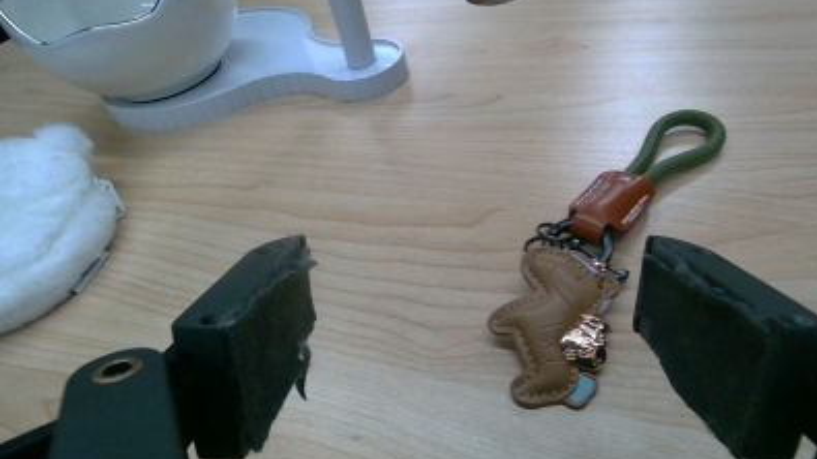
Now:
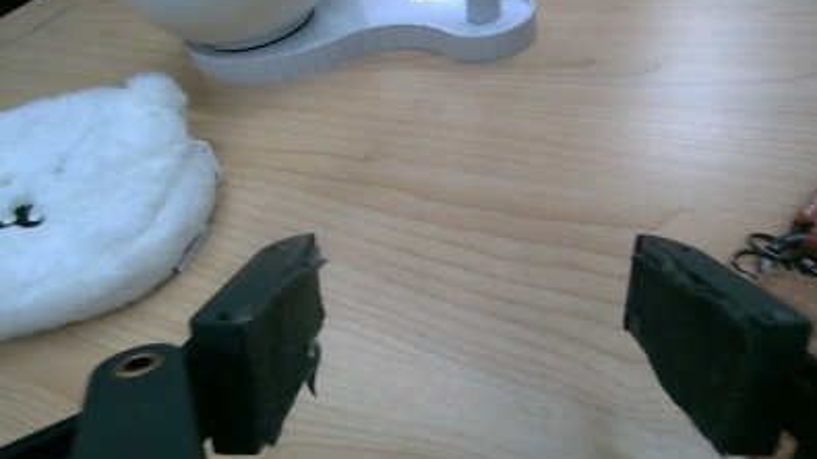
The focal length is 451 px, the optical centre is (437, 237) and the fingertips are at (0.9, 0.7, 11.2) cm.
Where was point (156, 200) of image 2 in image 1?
[53, 231]
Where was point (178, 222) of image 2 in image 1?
[75, 248]
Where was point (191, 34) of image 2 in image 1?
[103, 88]
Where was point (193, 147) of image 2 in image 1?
[95, 185]
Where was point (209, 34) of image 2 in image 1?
[121, 88]
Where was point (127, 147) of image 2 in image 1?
[28, 187]
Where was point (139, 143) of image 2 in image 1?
[40, 183]
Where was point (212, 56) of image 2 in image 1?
[124, 108]
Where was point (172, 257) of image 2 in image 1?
[69, 279]
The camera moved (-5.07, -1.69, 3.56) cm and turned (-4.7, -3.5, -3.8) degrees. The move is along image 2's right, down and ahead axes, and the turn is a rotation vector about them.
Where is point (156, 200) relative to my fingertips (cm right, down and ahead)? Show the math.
Match in image 1: (53, 231)
Lens distortion: small
With the camera's turn undone = (53, 231) rotated by (4.7, 3.5, 3.8) degrees = (98, 172)
Disparity in x = 98 − 156 = -58 px
Pixels from centre = 98 − 437 = -339 px
Depth = (focal length × move right − pixels from centre × move ahead) ÷ disparity = (451 × (-5.07) − (-339) × 3.56) ÷ (-58) = (-2286.57 − (-1206.84)) ÷ (-58) = -1079.73 ÷ (-58) = 18.6 cm
Right of the camera = (x − centre x) × depth ÷ focal length = (156 − 437) × 18.6 ÷ 451 = -11.6 cm
Down from the camera = (y − centre y) × depth ÷ focal length = (200 − 237) × 18.6 ÷ 451 = -1.5 cm
From the fingertips = (right, down, depth) − fingertips = (-11.6, -1.5, 18.6) − (0.9, 0.7, 11.2) = (-12.5, -2.2, 7.4) cm
Would the fingertips close on that exact spot? no
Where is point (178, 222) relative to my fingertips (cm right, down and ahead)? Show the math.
Match in image 1: (75, 248)
Lens distortion: small
With the camera's turn undone = (75, 248) rotated by (4.7, 3.5, 3.8) degrees = (118, 189)
Disparity in x = 118 − 178 = -60 px
Pixels from centre = 118 − 437 = -319 px
Depth = (focal length × move right − pixels from centre × move ahead) ÷ disparity = (451 × (-5.07) − (-319) × 3.56) ÷ (-60) = (-2286.57 − (-1135.64)) ÷ (-60) = -1150.93 ÷ (-60) = 19.2 cm
Right of the camera = (x − centre x) × depth ÷ focal length = (178 − 437) × 19.2 ÷ 451 = -11.0 cm
Down from the camera = (y − centre y) × depth ÷ focal length = (222 − 237) × 19.2 ÷ 451 = -0.6 cm
From the fingertips = (right, down, depth) − fingertips = (-11.0, -0.6, 19.2) − (0.9, 0.7, 11.2) = (-11.9, -1.3, 8.0) cm
Would the fingertips close on that exact spot? no
